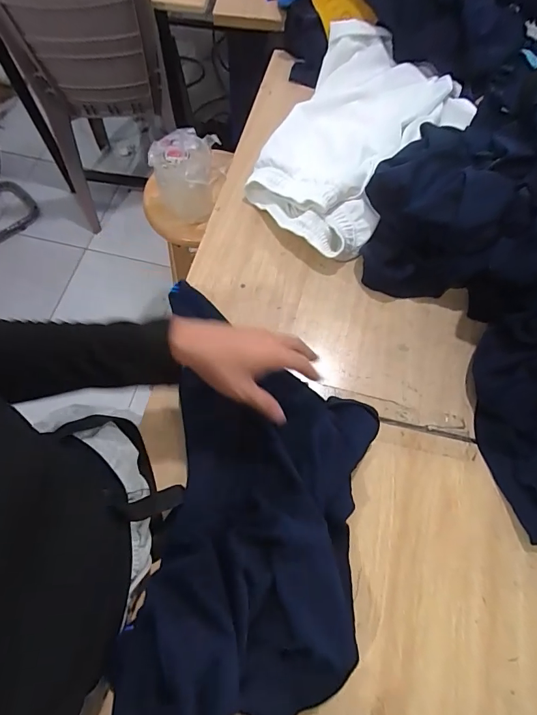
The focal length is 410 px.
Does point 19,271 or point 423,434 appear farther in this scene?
point 19,271

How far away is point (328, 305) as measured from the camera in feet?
2.107

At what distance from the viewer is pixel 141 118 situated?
6.615ft

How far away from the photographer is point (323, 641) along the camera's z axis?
1.332 ft

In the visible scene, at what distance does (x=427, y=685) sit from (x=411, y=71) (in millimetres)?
1019

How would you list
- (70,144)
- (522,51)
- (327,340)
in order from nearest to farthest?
(327,340) < (522,51) < (70,144)

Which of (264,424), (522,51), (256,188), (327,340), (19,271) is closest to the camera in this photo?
(264,424)

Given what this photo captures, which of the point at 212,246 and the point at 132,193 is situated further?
the point at 132,193

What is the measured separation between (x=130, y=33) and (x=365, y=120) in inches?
31.54

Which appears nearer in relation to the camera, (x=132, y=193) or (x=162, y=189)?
(x=162, y=189)

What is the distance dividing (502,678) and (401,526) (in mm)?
184

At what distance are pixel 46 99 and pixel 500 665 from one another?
1.794 m

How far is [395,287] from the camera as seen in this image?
632 mm

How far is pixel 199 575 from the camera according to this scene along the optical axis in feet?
1.461

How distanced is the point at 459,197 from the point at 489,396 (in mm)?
278

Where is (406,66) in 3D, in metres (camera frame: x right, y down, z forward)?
(0.279, -0.586, 0.820)

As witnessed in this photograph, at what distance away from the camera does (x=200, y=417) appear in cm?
51.8

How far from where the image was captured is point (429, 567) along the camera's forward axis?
0.501m

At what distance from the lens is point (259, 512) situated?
0.473 m

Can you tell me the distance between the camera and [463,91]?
0.804m

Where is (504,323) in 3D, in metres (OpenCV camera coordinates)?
(0.331, -0.047, 0.573)

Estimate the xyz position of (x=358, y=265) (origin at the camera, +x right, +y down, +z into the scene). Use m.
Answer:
(0.147, -0.150, 0.664)

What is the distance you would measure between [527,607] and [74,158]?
1930 mm
